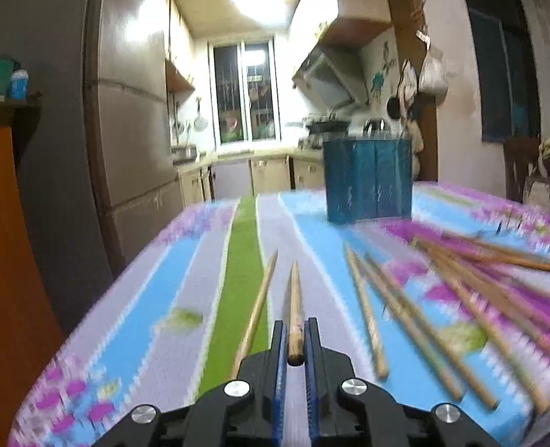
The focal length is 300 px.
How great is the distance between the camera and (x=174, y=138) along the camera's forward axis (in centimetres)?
322.5

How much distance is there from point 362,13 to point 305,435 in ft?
6.512

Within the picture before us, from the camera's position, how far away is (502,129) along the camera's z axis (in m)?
1.480

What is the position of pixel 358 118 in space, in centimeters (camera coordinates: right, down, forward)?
(68.5, -90.2, 236.4)

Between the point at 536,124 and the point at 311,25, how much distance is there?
6.213 feet

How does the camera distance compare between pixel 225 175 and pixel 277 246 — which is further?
pixel 225 175

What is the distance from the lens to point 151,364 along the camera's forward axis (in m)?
0.192

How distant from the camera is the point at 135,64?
80.9 centimetres

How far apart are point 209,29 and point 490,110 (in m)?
2.863

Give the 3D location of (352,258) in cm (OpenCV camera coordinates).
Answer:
(9.0, 4.0, 34.0)

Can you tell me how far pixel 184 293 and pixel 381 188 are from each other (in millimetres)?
320

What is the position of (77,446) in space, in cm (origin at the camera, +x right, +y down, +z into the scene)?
(-12.2, 12.5, 11.1)

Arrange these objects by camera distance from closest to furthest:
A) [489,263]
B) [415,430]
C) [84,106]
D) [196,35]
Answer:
[415,430], [489,263], [84,106], [196,35]

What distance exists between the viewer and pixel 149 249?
0.476m

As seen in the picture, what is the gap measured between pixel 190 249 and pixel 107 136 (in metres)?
0.470

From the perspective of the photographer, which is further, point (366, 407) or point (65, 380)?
point (65, 380)

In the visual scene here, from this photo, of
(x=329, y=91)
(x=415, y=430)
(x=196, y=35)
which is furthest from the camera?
(x=196, y=35)

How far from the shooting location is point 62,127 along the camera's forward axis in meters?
0.631

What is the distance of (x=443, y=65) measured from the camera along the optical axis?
49.02 inches

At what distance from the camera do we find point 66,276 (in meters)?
0.723

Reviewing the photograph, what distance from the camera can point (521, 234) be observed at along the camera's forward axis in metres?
0.352

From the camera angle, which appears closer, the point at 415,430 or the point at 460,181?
the point at 415,430

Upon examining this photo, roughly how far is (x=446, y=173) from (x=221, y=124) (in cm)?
268.7
